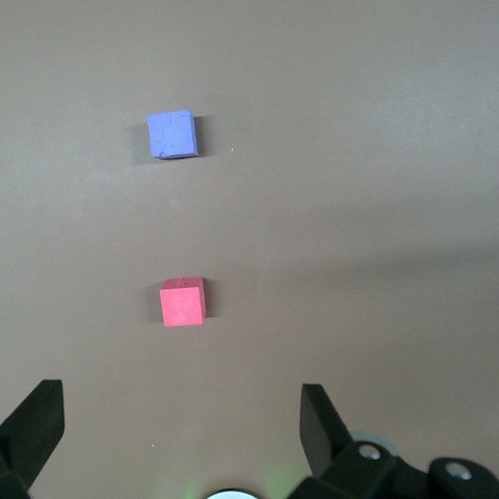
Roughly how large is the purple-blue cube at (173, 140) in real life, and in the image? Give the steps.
Actual size ≈ 6.3 cm
Edge pixels: (170, 112), (175, 157)
Apparent size = √((175 − 170)² + (157 − 112)²) = 45 px
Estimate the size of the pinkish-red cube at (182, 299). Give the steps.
Actual size ≈ 7.0 cm
Edge pixels: (181, 279), (184, 324)
Apparent size = √((184 − 181)² + (324 − 279)²) = 45 px
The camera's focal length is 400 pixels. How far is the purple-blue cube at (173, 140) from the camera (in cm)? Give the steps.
Distance from the camera = focal length × actual size ÷ apparent size = 400 × 6.3 ÷ 45 = 56.0 cm
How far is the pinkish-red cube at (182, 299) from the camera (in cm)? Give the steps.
Distance from the camera = focal length × actual size ÷ apparent size = 400 × 7.0 ÷ 45 = 62.2 cm
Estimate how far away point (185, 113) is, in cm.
55.8
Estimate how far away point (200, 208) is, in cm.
63.5
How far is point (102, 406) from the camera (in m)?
0.710
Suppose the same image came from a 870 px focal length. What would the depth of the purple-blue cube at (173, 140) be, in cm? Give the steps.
Distance from the camera = focal length × actual size ÷ apparent size = 870 × 6.3 ÷ 45 = 121.8 cm
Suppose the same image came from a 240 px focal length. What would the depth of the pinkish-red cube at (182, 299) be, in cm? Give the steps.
Distance from the camera = focal length × actual size ÷ apparent size = 240 × 7.0 ÷ 45 = 37.3 cm
